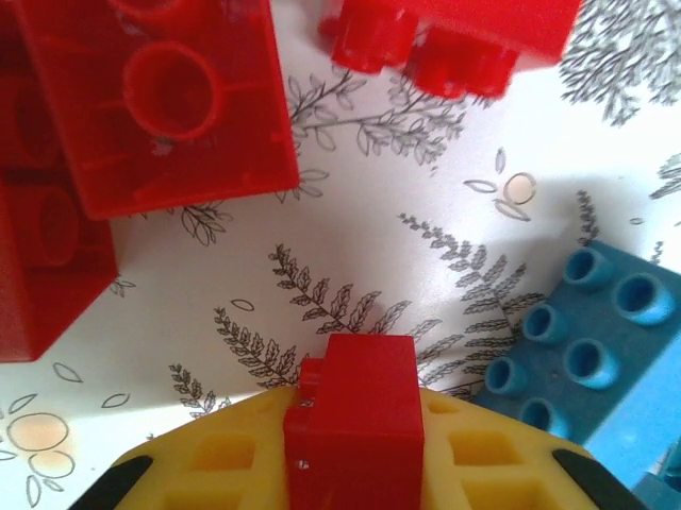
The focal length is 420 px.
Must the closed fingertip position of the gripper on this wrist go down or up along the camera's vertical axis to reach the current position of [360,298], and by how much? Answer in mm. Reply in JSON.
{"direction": "up", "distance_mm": 24}

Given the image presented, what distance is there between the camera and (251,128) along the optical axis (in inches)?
2.40

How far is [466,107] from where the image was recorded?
0.284 ft

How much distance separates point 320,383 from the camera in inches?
3.16

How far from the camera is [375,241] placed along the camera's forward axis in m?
0.093

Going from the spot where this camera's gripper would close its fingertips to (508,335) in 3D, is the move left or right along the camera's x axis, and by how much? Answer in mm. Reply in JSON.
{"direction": "right", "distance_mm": 41}

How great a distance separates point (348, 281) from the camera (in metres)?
0.096

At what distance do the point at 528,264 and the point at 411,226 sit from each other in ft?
0.105

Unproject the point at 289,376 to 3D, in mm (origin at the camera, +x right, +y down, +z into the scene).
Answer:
(-13, 30, 102)

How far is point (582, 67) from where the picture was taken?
8.7 cm

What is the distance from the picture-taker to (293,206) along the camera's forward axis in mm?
88

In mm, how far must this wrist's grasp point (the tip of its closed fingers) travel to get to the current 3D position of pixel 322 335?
18

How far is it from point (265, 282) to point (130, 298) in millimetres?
29

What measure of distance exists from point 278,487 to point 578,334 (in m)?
0.071

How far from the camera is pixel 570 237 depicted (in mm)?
100

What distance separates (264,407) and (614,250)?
8.3cm

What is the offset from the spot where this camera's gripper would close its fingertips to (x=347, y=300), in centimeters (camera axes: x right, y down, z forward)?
(-0.1, -2.4, 0.3)

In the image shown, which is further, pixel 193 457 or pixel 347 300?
pixel 347 300

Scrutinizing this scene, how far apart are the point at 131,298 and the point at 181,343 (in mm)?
15

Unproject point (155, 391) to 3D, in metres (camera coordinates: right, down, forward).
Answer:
(-0.045, 0.032, 0.098)

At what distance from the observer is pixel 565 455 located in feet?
0.203

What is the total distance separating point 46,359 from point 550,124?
0.123m

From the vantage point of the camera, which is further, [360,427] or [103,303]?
[103,303]

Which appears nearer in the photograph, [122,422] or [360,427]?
[360,427]

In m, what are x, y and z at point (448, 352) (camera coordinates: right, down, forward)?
(0.027, 0.025, 0.106)
